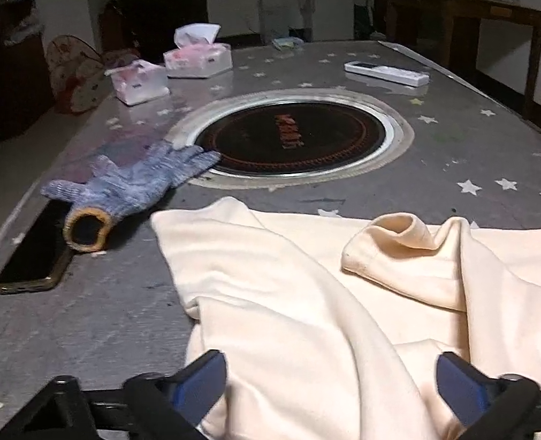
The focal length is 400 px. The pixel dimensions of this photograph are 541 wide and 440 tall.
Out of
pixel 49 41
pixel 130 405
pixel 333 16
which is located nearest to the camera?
pixel 130 405

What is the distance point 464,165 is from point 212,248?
27.4 cm

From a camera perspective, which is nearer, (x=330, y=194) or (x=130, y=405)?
(x=130, y=405)

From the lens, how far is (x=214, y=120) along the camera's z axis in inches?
21.80

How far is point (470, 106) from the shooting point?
1.749 feet

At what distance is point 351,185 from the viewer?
36.6 cm

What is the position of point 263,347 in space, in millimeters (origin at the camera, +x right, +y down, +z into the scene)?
(-5, 63, 192)

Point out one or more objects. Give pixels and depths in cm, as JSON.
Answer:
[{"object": "cream garment", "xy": [330, 301], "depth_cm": 21.9}, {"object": "sleeve cuff", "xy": [400, 237], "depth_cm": 24.5}, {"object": "grey star-patterned table", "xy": [491, 162], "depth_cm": 38.6}, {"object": "round built-in hotplate", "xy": [293, 135], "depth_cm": 48.1}, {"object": "white remote", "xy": [387, 74], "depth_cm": 63.8}, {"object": "phone", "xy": [36, 253], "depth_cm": 32.0}]

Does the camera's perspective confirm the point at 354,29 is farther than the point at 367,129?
Yes

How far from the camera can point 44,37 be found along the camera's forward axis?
128.97 inches

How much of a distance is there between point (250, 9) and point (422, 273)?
15.804 ft

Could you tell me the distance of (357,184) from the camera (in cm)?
36.7

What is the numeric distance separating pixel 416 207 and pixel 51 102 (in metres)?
4.077

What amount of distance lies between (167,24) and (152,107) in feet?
14.170

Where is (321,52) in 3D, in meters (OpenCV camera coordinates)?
(0.108, -0.396, 0.874)

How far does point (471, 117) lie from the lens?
19.46 inches

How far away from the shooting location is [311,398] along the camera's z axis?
17.0cm

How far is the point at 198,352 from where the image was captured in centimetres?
20.9
